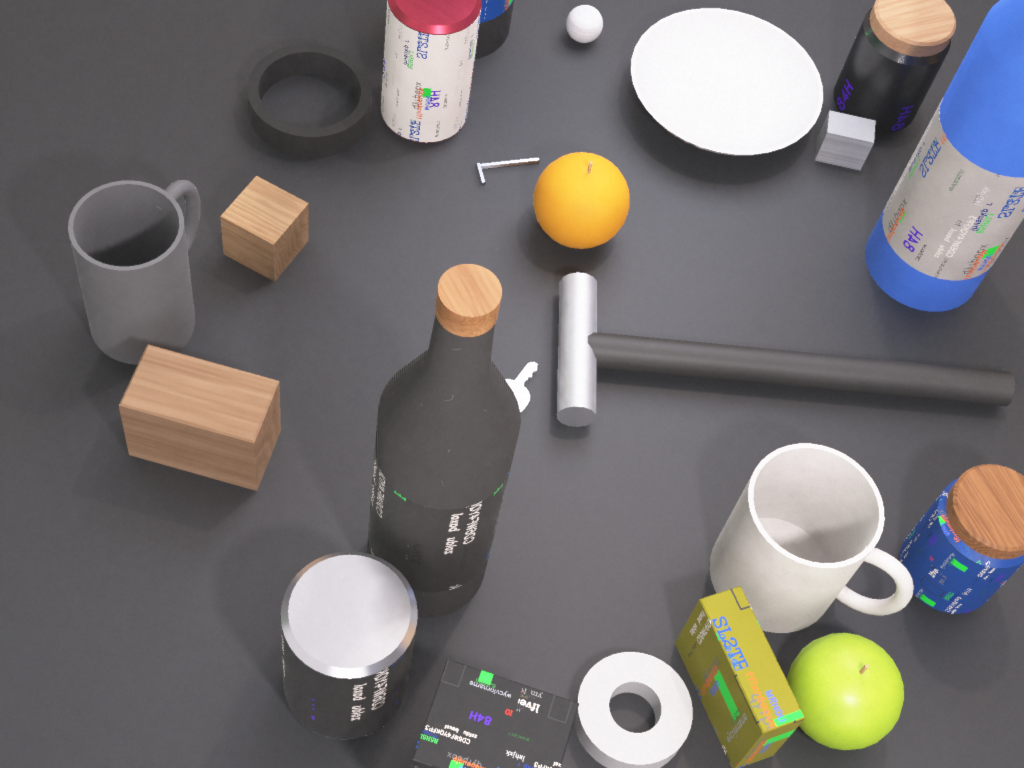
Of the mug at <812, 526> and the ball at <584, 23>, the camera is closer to the mug.
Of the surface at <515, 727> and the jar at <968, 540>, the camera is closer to the surface at <515, 727>.
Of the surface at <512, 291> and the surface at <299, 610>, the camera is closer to the surface at <299, 610>.
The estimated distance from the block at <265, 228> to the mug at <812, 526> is 41.8 cm.
